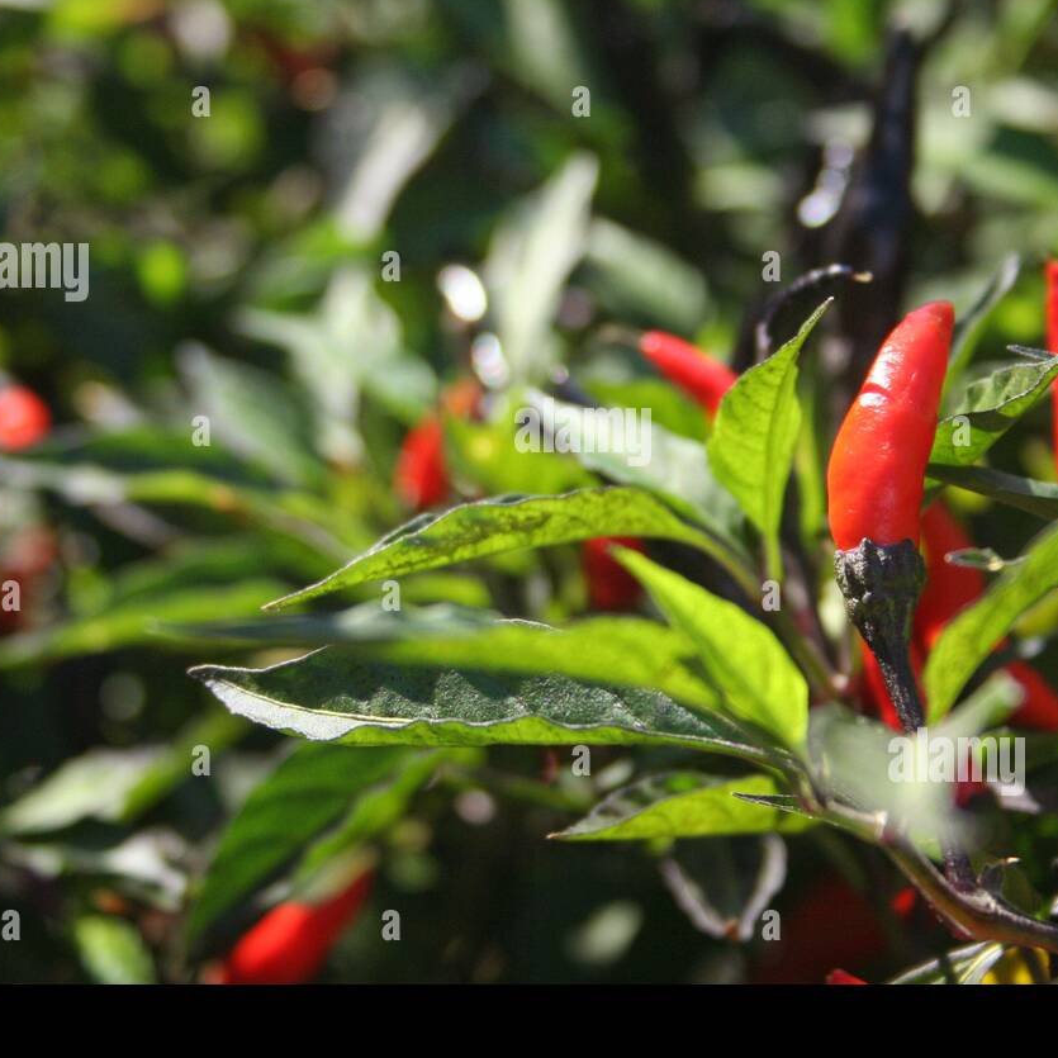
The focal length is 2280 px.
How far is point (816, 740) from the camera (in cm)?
21.2
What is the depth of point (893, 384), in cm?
21.2
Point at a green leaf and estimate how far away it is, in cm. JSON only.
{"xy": [456, 708], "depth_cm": 20.6}
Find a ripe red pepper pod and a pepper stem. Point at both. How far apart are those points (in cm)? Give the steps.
Ripe red pepper pod: pixel (893, 506), depth ≈ 21.3 cm
Pepper stem: pixel (888, 637), depth ≈ 21.4 cm
Offset in the image plane ≈ 1.2 cm
Depth offset = 21.4 − 21.3 = 0.1 cm
Total distance = √(offset in the image plane² + depth offset²) = √(1.2² + 0.1²) = 1.2 cm
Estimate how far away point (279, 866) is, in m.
0.26
